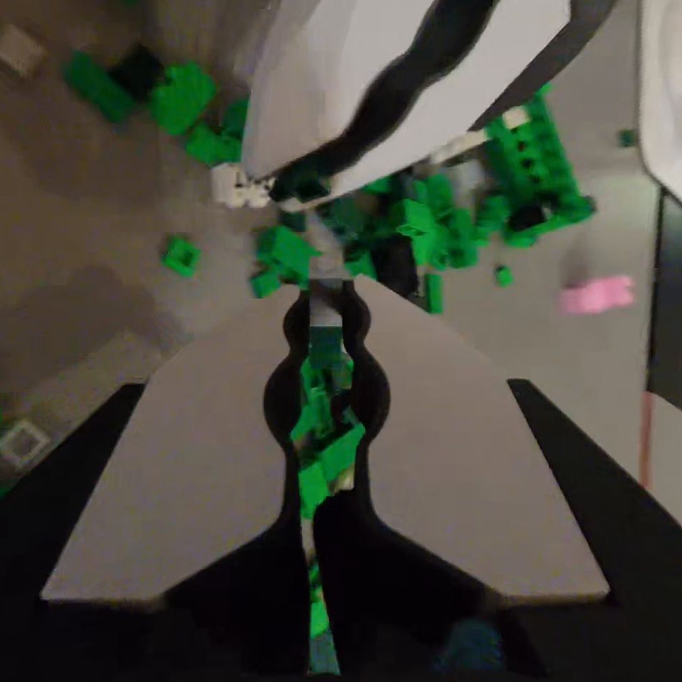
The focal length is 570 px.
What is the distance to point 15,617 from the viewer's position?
62 mm

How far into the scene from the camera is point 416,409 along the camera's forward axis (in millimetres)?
90

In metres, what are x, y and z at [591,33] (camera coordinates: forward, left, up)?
(0.160, -0.070, 0.087)

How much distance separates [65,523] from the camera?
7.2cm

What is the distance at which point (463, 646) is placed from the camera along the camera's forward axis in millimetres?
60

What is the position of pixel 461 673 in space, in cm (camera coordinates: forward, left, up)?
(5.5, -1.1, -3.1)

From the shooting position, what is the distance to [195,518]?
0.07 m

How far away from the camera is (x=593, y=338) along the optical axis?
35.7cm

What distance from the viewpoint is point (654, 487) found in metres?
0.43

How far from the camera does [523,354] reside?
0.29 m

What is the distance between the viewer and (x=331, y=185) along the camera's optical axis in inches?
5.38
